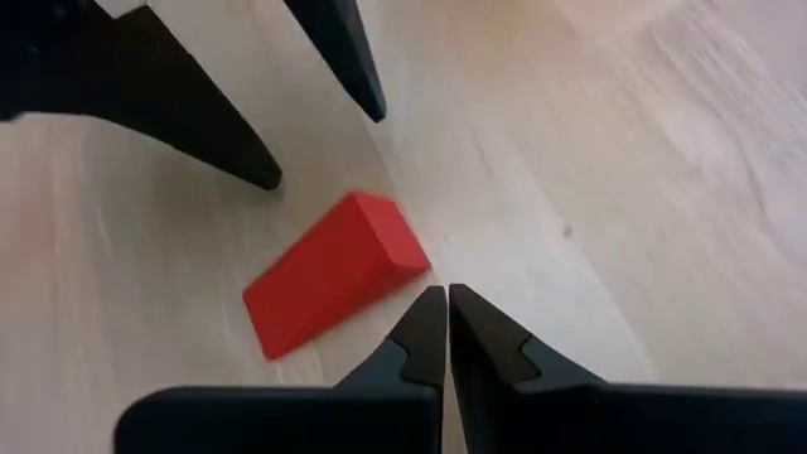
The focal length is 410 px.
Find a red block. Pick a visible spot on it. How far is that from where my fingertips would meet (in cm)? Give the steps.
Where the fingertips would meet: at (445, 298), depth ≈ 10.9 cm
Red block: at (357, 256), depth ≈ 12.7 cm
Ahead = object depth − fingertip depth = 12.7 − 10.9 = 1.8 cm
Right of the fingertips ≈ -2.6 cm
Down from the fingertips ≈ -1.0 cm
Distance = √(ahead² + right² + down²) = √(1.8² + (-2.6)² + (-1.0)²) = 3.3 cm
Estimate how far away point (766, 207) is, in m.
0.129
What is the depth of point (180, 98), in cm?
13.2
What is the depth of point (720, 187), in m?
0.134
